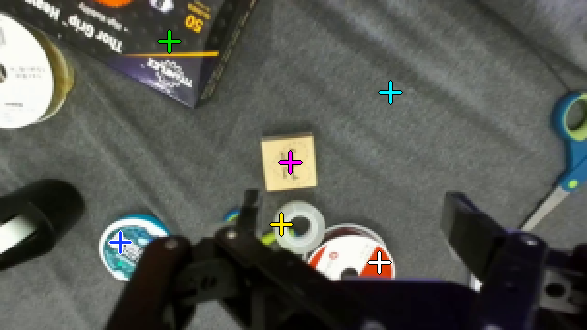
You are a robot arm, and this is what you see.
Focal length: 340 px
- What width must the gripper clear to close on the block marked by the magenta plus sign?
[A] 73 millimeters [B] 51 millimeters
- [B] 51 millimeters
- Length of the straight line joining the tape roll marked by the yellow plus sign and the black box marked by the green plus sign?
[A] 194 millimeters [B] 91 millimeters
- [A] 194 millimeters
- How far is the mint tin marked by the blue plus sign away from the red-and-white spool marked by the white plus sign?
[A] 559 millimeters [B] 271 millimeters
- [B] 271 millimeters
